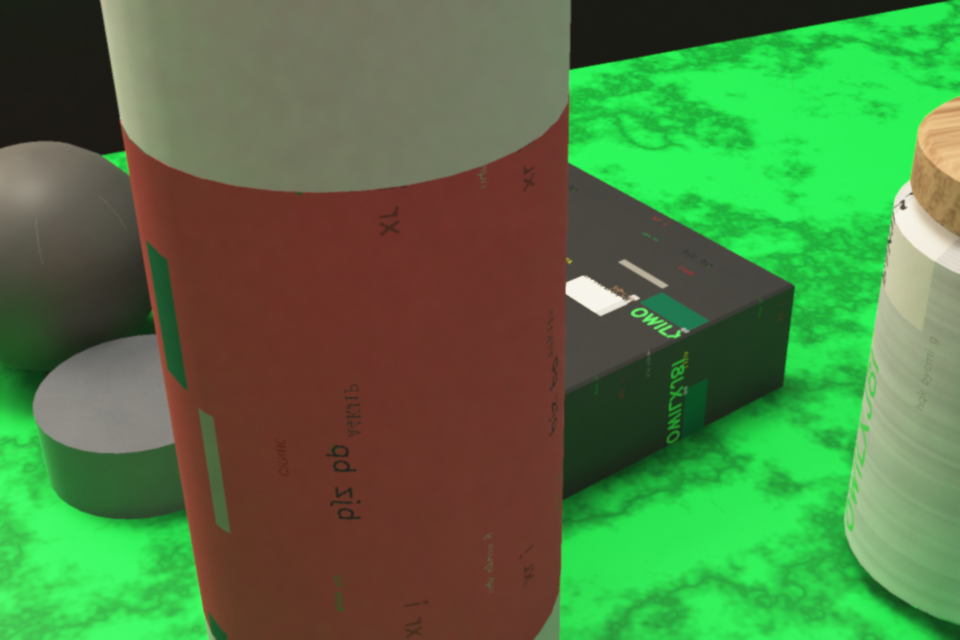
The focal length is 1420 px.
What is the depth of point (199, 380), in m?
0.241
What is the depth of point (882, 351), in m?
0.323
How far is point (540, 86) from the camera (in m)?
0.221
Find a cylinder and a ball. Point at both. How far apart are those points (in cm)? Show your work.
Cylinder: pixel (110, 431), depth ≈ 37.4 cm
Ball: pixel (66, 255), depth ≈ 39.7 cm
Difference in the image plane ≈ 5.1 cm
Depth difference = 39.7 − 37.4 = 2.3 cm
Distance = √(difference in the image plane² + depth difference²) = √(5.1² + 2.3²) = 5.6 cm
